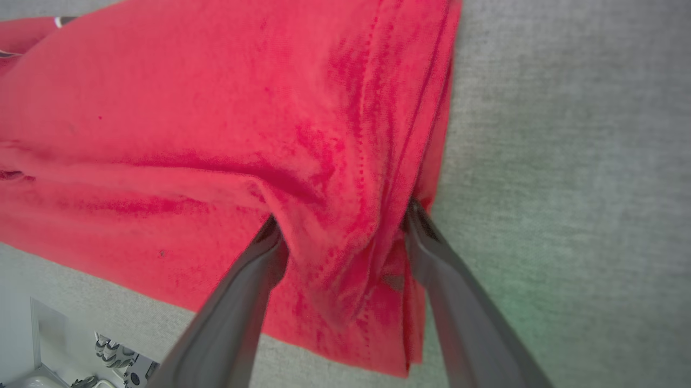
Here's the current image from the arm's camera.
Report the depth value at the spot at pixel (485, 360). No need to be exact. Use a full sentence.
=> The camera is separated from the spot at pixel (485, 360) by 5 cm.
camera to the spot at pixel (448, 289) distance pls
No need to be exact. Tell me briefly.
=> The depth of the spot at pixel (448, 289) is 7 cm.
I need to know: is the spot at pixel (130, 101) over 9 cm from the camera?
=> Yes.
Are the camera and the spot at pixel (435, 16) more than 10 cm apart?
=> No.
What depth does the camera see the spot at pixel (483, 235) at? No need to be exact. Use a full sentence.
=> The scene depth at the spot at pixel (483, 235) is 9 cm.
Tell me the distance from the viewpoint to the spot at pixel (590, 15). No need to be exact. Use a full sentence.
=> As far as I can tell, the spot at pixel (590, 15) is 7 cm from the camera.
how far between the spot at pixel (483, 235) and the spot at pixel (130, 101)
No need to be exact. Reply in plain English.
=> Straight-line distance, the spot at pixel (483, 235) to the spot at pixel (130, 101): 16 cm.
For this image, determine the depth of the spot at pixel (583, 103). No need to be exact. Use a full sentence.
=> Seen from the camera, the spot at pixel (583, 103) lies at a depth of 7 cm.
